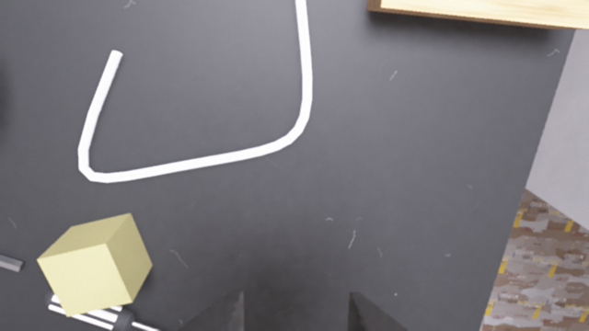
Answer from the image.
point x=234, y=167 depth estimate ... 22.4 centimetres
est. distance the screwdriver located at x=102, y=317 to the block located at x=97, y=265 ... 5.8 centimetres
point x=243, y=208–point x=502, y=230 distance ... 15.7 centimetres
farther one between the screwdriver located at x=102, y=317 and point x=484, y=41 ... the screwdriver located at x=102, y=317
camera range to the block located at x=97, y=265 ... 20.1 centimetres
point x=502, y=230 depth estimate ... 24.2 centimetres
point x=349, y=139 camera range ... 22.1 centimetres
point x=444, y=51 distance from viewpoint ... 20.6 centimetres
